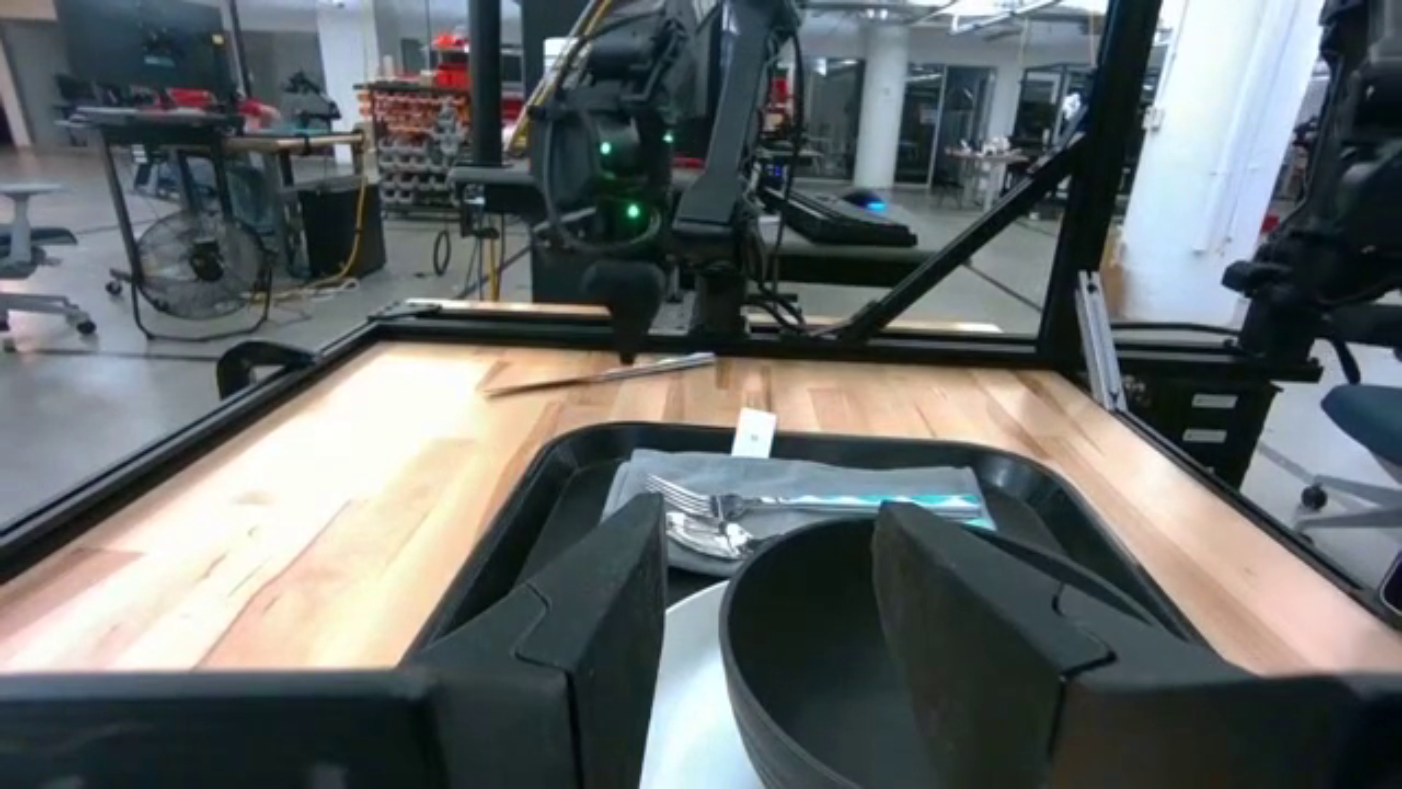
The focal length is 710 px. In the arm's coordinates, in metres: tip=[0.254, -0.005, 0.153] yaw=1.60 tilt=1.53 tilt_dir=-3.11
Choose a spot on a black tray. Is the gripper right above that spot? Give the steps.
Black tray: pixel (553, 507)
Where the gripper would land: below the image
Offset right in the image ≈ -0.109 m
Offset up in the image ≈ 0.319 m
Image right, in the arm's axes = (cos(yaw), sin(yaw)) = (cos(1.60), sin(1.60)) = (-0.029, 1.000)
Image up, in the arm's axes = (-sin(yaw), cos(yaw)) = (-1.000, -0.029)
Move = offset right · image right + offset up · image up = -0.109 · (-0.029, 1.000) + 0.319 · (-1.000, -0.029) = (-0.316, -0.118) m
New position = tip + move = (0.254, -0.005) + (-0.316, -0.118) = (-0.062, -0.123) m
Distance to move = √((-0.316)² + (-0.118)²) = 0.337 m
Lined up (within 0.02 m)? 0.337 ≥ 0.02, so no
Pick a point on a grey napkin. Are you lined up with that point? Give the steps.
Grey napkin: pixel (708, 472)
Where the gripper would land: below the image
Offset right in the image ≈ -0.005 m
Offset up in the image ≈ 0.337 m
Image right, in the arm's axes = (cos(yaw), sin(yaw)) = (cos(1.60), sin(1.60)) = (-0.029, 1.000)
Image up, in the arm's axes = (-sin(yaw), cos(yaw)) = (-1.000, -0.029)
Move = offset right · image right + offset up · image up = -0.005 · (-0.029, 1.000) + 0.337 · (-1.000, -0.029) = (-0.337, -0.015) m
New position = tip + move = (0.254, -0.005) + (-0.337, -0.015) = (-0.083, -0.020) m
Distance to move = √((-0.337)² + (-0.015)²) = 0.337 m
Lined up (within 0.02 m)? 0.337 ≥ 0.02, so no
